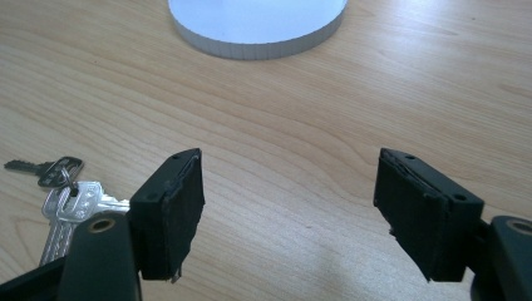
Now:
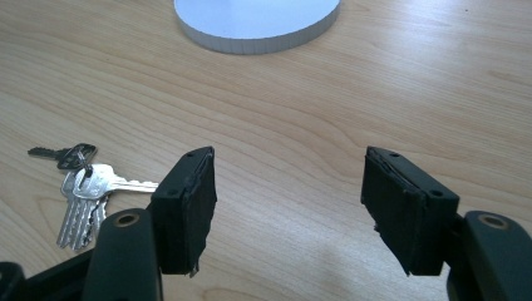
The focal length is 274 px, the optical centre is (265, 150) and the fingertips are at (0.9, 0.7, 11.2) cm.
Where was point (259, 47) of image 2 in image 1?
[260, 52]
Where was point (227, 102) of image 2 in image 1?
[227, 112]
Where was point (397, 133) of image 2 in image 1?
[408, 150]
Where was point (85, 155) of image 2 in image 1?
[70, 170]
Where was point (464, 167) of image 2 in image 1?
[480, 188]
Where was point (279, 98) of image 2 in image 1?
[282, 109]
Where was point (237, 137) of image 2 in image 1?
[238, 151]
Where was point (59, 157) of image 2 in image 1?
[40, 172]
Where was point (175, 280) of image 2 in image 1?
out of view
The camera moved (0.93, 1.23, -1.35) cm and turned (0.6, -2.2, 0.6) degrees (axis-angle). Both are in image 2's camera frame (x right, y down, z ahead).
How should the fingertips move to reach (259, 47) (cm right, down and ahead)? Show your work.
Match in image 1: (260, 52)
Lens distortion: small
Corrected for the turn = (260, 52) rotated by (-0.6, 2.2, -0.6) degrees = (270, 55)
Parallax in x = 270 - 259 = 11 px
Pixels from centre = 270 - 265 = 5 px
Depth = (focal length * move right - pixels from centre * move ahead) / parallax = (274 * 0.93 - 5 * (-1.35)) / 11 = (254.82 - (-6.75)) / 11 = 261.57 / 11 = 23.8 cm
Right of the camera = (x - centre x) * depth / focal length = (259 - 265) * 23.8 / 274 = -0.5 cm
Down from the camera = (y - centre y) * depth / focal length = (47 - 150) * 23.8 / 274 = -8.9 cm
Offset = (right, down, depth) - fingertips = (-0.5, -8.9, 23.8) - (0.9, 0.7, 11.2) = (-1.4, -9.6, 12.6) cm
Would the fingertips close on that exact spot? no
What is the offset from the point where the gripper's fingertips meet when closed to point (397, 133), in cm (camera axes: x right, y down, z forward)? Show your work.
Match in image 1: (408, 150)
Lens distortion: small
Corrected for the turn = (408, 150) rotated by (-0.6, 2.2, -0.6) degrees = (422, 151)
Parallax in x = 422 - 397 = 25 px
Pixels from centre = 422 - 265 = 157 px
Depth = (focal length * move right - pixels from centre * move ahead) / parallax = (274 * 0.93 - 157 * (-1.35)) / 25 = (254.82 - (-211.95)) / 25 = 466.77 / 25 = 18.7 cm
Right of the camera = (x - centre x) * depth / focal length = (397 - 265) * 18.7 / 274 = 9.0 cm
Down from the camera = (y - centre y) * depth / focal length = (133 - 150) * 18.7 / 274 = -1.2 cm
Offset = (right, down, depth) - fingertips = (9.0, -1.2, 18.7) - (0.9, 0.7, 11.2) = (8.1, -1.9, 7.5) cm
Would the fingertips close on that exact spot? no
